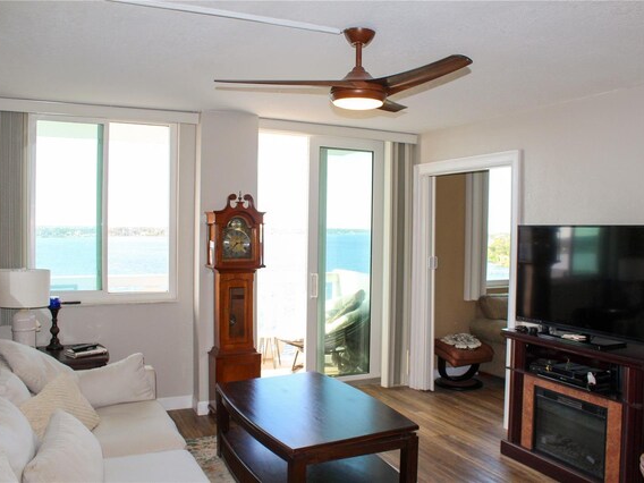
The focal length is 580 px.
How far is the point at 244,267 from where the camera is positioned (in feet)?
14.7

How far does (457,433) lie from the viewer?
169 inches

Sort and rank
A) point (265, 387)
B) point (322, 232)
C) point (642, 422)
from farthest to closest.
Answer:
point (322, 232), point (265, 387), point (642, 422)

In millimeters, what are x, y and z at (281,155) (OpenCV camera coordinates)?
(-424, -903, 6094)

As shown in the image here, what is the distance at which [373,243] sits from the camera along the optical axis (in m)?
5.54

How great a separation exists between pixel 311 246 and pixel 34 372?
2.67 metres

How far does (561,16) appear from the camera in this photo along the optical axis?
2402mm

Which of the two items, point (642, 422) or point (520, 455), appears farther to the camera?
point (520, 455)

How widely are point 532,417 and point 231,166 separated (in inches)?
113

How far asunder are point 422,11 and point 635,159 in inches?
76.2

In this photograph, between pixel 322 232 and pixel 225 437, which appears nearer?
pixel 225 437

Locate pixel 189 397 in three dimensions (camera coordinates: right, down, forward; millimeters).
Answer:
(-1096, 1295, 4808)

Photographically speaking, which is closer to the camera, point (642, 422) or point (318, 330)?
point (642, 422)

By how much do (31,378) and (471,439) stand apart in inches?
116

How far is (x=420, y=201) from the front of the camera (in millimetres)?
5405

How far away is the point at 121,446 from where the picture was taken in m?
2.82

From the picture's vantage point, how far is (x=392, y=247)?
17.9 feet

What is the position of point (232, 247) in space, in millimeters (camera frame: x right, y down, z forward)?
(-680, 48, 4425)

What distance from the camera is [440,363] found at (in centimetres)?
559

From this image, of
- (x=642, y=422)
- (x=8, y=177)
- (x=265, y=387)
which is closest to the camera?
(x=642, y=422)

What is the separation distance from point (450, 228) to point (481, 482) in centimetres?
305

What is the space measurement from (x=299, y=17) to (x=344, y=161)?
9.64 feet

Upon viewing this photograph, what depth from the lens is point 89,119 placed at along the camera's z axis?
4.48 metres
